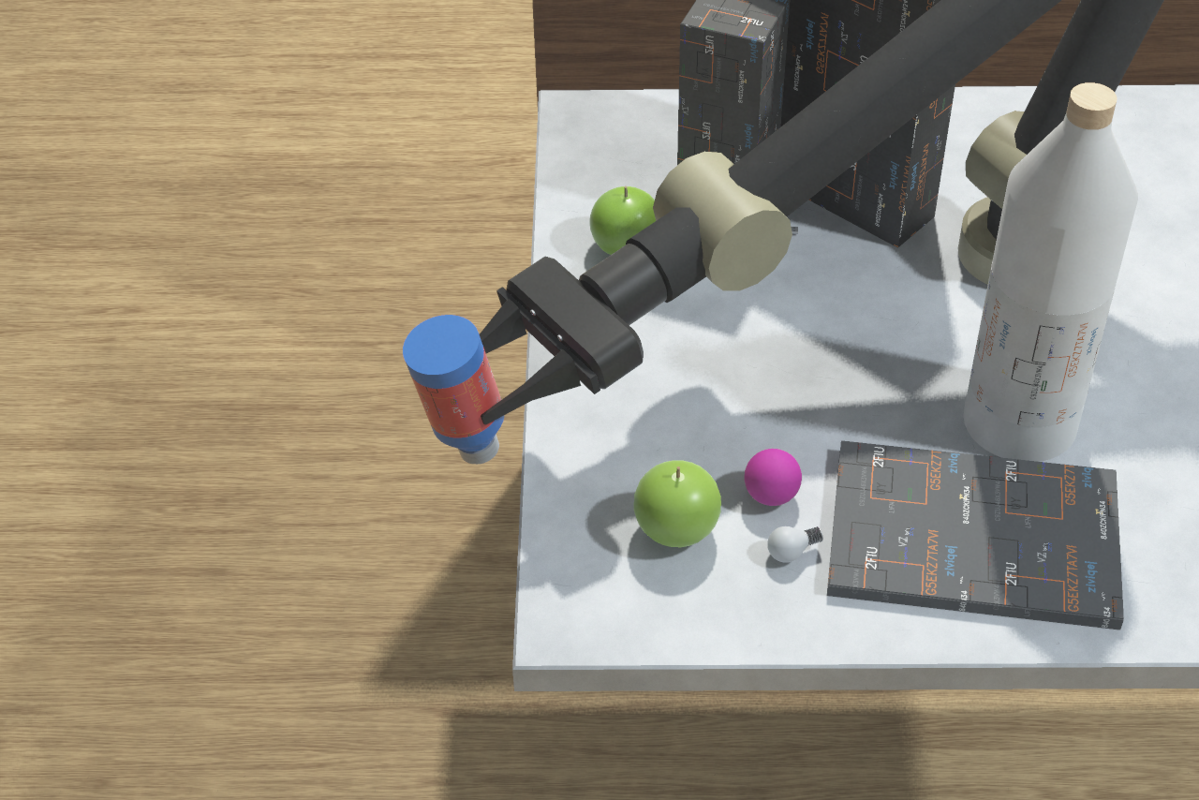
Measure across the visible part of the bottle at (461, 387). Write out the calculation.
Real size ≈ 5.3 cm
Opposite edges: (422, 403), (493, 376)
Size in the image = sqrt((493 - 422)^2 + (403 - 376)^2) = 76 px
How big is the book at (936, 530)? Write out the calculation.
Real size ≈ 20.5 cm
Opposite edges: (834, 519), (1119, 550)
Size in the image = sqrt((1119 - 834)^2 + (550 - 519)^2) = 287 px
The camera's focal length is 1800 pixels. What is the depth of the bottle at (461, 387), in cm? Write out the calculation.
Depth = focal length * real size / size in the image = 1800 * 5.3 / 76 = 125.5 cm
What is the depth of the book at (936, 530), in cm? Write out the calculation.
Depth = focal length * real size / size in the image = 1800 * 20.5 / 287 = 128.6 cm
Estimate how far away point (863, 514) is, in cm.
132.7
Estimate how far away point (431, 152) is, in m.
2.673
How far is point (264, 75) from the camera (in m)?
2.812
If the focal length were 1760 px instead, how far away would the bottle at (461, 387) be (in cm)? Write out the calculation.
Depth = focal length * real size / size in the image = 1760 * 5.3 / 76 = 122.7 cm
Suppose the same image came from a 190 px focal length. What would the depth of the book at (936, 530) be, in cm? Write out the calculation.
Depth = focal length * real size / size in the image = 190 * 20.5 / 287 = 13.6 cm
